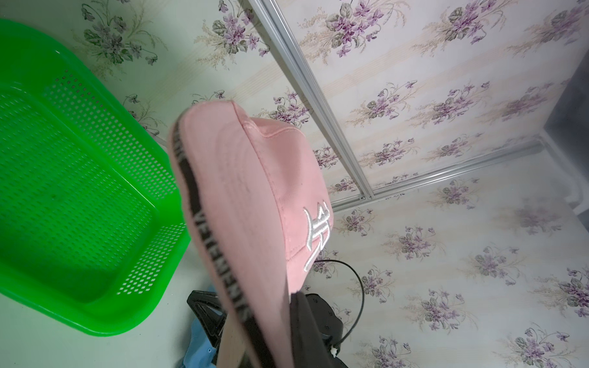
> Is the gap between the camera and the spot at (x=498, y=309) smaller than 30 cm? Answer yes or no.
No
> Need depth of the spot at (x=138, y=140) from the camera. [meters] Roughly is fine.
0.38 m
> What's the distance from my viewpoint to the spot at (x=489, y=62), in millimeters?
509 mm
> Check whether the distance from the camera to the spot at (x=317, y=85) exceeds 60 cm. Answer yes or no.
No
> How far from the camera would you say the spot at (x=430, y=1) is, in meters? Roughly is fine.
0.39 m
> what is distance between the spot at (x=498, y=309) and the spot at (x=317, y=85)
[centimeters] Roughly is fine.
84 cm
